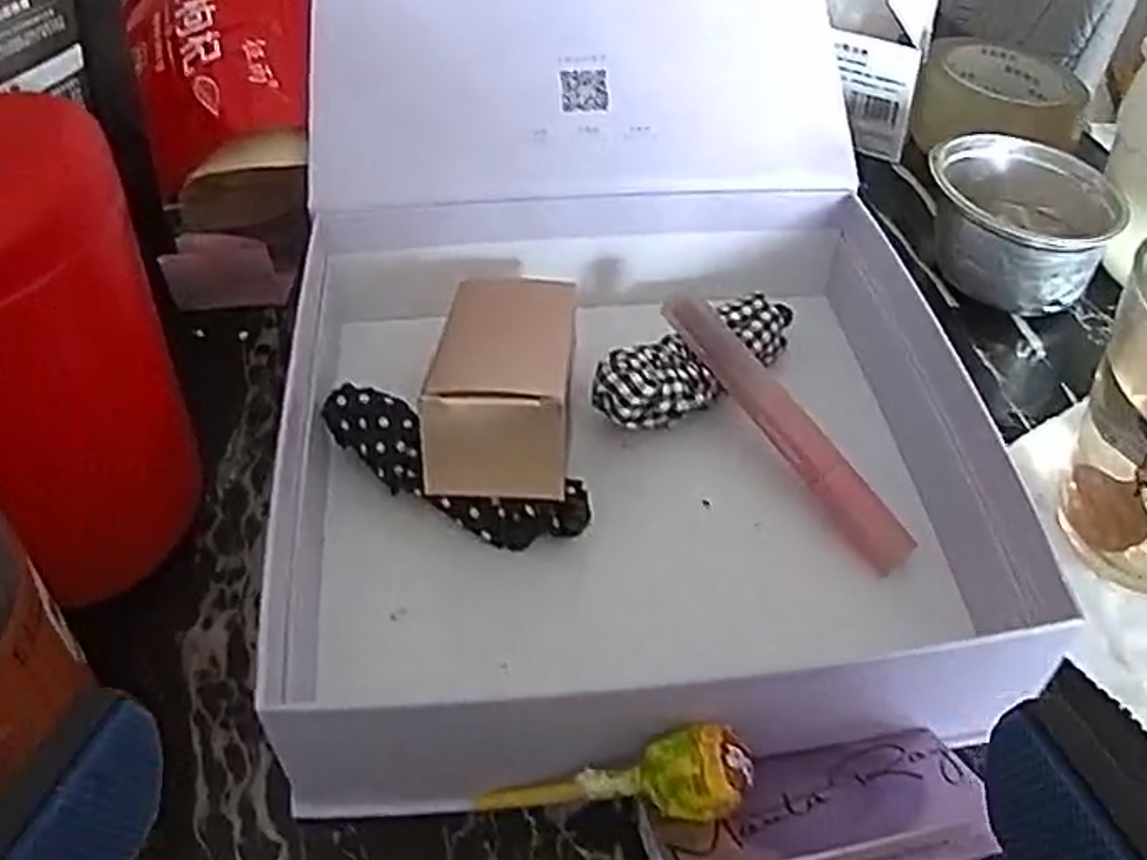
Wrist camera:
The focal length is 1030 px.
Query: To move the red canister away from the middle of the image, do I slide it left or right?
Result: left
Query: With x increasing rightward, is the step dx from the image centre to the red canister positive?
Result: no
